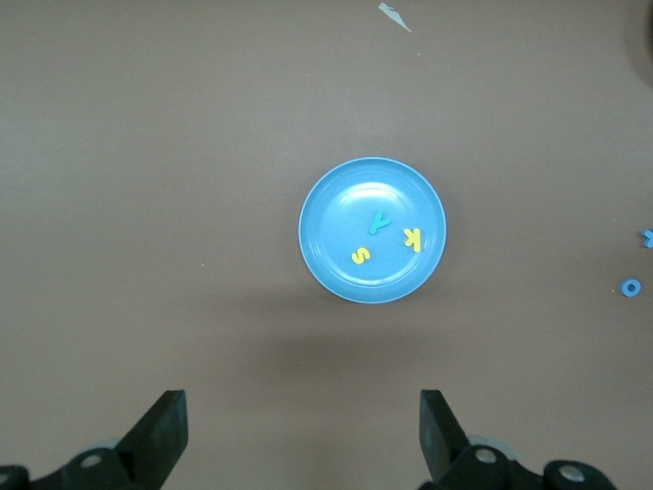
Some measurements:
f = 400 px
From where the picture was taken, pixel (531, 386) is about 57.5 cm away.
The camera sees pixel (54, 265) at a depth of 57.6 cm.
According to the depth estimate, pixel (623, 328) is 56.1 cm from the camera.
